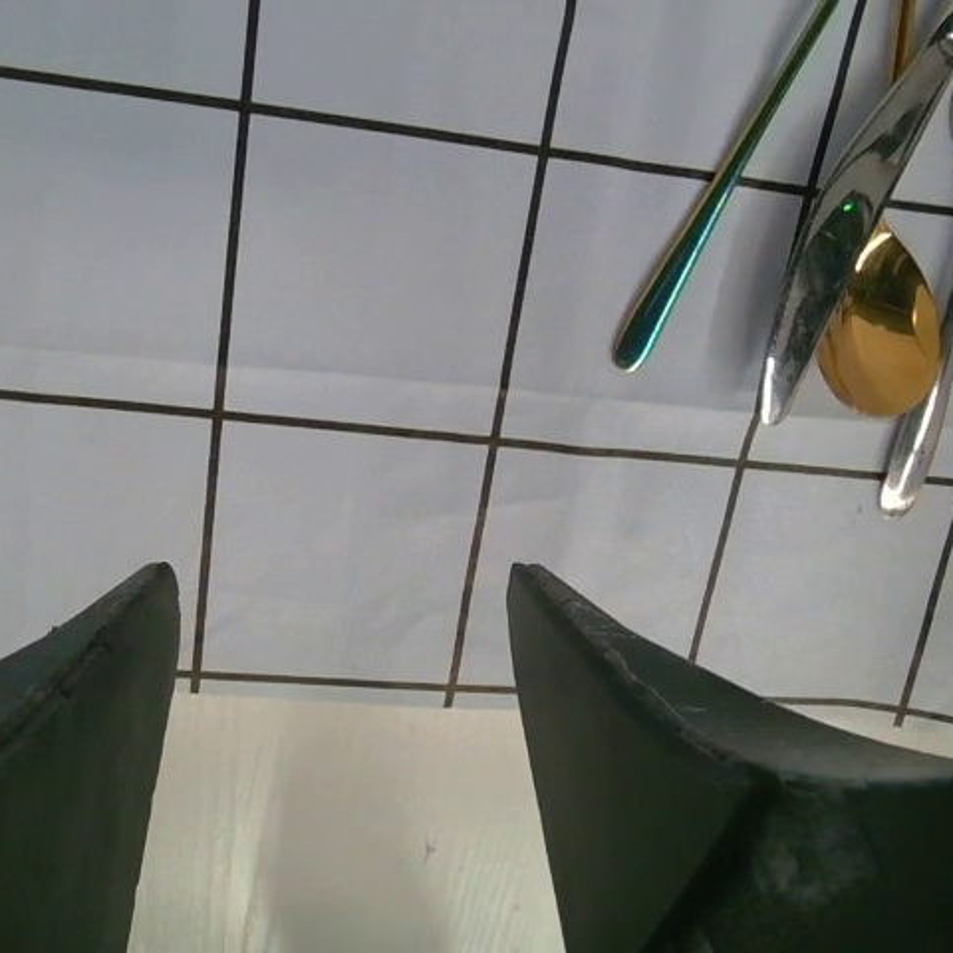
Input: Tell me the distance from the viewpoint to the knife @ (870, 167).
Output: about 24 cm
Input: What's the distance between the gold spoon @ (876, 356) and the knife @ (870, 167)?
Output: about 5 cm
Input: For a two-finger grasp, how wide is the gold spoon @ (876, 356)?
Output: about 3 cm
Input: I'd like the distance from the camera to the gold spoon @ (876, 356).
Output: about 24 cm
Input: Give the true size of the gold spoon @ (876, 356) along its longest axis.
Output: about 5 cm
